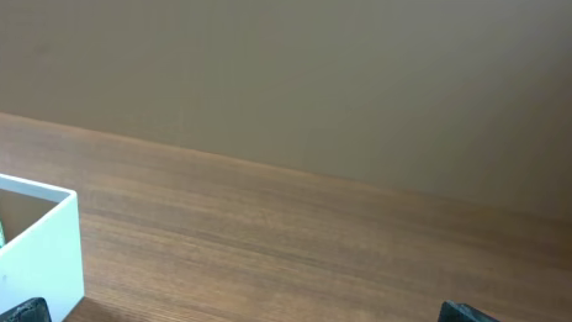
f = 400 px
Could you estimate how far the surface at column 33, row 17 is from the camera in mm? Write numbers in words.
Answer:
five hundred sixty-nine millimetres
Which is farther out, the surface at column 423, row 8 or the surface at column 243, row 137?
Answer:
the surface at column 243, row 137
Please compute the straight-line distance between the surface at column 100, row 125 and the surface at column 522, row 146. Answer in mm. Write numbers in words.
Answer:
six hundred thirty-three millimetres
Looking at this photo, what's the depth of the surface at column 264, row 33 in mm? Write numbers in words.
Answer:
five hundred fifty-two millimetres
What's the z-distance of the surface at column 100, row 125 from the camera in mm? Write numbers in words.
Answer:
six hundred twenty-nine millimetres
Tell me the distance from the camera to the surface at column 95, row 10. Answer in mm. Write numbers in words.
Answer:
five hundred fifty-eight millimetres
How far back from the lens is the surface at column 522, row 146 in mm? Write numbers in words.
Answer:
five hundred eighty-four millimetres
